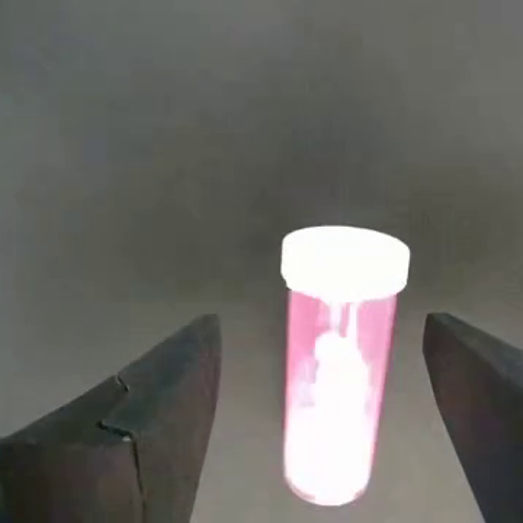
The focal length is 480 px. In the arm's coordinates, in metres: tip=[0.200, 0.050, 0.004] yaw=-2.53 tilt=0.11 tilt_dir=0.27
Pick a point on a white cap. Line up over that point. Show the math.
White cap: at (329, 276)
Where the gripper would land: (335, 343)
Gap right in the image ≈ -0.002 m
Gap up in the image ≈ 0.020 m
Image right, in the arm's axes = (cos(yaw), sin(yaw)) = (cos(-2.53), sin(-2.53)) = (-0.819, -0.574)
Image up, in the arm's axes = (-sin(yaw), cos(yaw)) = (0.574, -0.819)
Move = gap right * image right + gap up * image up = -0.002 * (-0.819, -0.574) + 0.020 * (0.574, -0.819) = (0.013, -0.015) m
Target = tip + move = (0.200, 0.050) + (0.013, -0.015) = (0.213, 0.035) m
Distance to move = sqrt(0.013^2 + (-0.015)^2) = 0.01985 m
Already lined up (within 0.02 m)? 0.01985 < 0.02, so yes
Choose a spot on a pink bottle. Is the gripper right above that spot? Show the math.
Pink bottle: at (342, 302)
Where the gripper would land: (335, 343)
Gap right in the image ≈ 0.000 m
Gap up in the image ≈ 0.014 m
Image right, in the arm's axes = (cos(yaw), sin(yaw)) = (cos(-2.53), sin(-2.53)) = (-0.819, -0.574)
Image up, in the arm's axes = (-sin(yaw), cos(yaw)) = (0.574, -0.819)
Move = gap right * image right + gap up * image up = 0.000 * (-0.819, -0.574) + 0.014 * (0.574, -0.819) = (0.008, -0.011) m
Target = tip + move = (0.200, 0.050) + (0.008, -0.011) = (0.208, 0.039) m
Distance to move = sqrt(0.008^2 + (-0.011)^2) = 0.014 m
Lined up (within 0.02 m)? 0.014 < 0.02, so yes
